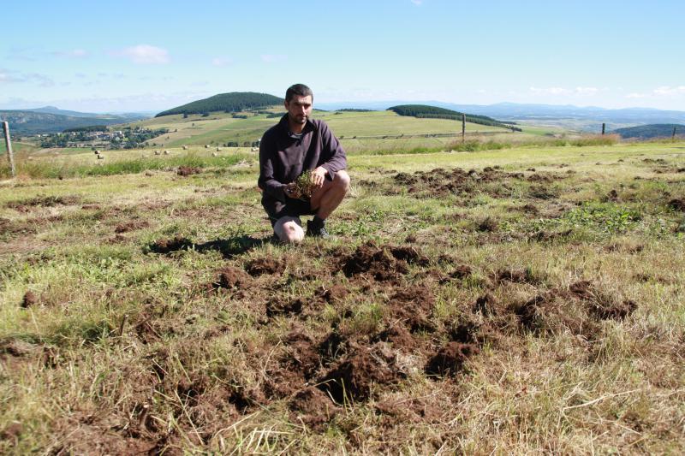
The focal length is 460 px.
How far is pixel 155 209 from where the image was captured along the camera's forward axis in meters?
7.60

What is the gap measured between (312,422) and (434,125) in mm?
62475

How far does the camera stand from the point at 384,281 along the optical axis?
12.3 ft

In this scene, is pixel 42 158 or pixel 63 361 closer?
pixel 63 361

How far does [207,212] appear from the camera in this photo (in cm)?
725

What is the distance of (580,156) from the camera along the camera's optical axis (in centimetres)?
1631

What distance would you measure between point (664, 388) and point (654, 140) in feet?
103

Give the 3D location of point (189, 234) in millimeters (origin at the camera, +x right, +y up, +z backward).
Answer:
(-1891, -85, -5645)

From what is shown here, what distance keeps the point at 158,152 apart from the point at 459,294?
16.7m

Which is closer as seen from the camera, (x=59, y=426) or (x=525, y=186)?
(x=59, y=426)

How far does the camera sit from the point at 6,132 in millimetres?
13469

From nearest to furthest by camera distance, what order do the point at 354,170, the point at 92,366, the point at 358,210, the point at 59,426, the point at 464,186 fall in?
the point at 59,426
the point at 92,366
the point at 358,210
the point at 464,186
the point at 354,170

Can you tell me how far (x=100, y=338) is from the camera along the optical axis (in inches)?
108

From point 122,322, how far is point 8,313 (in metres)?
0.80

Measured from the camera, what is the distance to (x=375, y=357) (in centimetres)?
245

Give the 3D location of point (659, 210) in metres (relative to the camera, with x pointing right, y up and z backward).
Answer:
(4.46, 0.25, -6.41)

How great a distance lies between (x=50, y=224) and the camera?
6.43 m

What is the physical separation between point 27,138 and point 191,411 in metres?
66.9

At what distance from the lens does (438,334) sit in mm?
2875

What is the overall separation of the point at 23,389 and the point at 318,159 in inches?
146

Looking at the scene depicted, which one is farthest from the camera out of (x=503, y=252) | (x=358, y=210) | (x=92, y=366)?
(x=358, y=210)

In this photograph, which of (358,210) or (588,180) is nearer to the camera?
(358,210)

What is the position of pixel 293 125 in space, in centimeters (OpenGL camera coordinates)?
(-54, 113, -501)
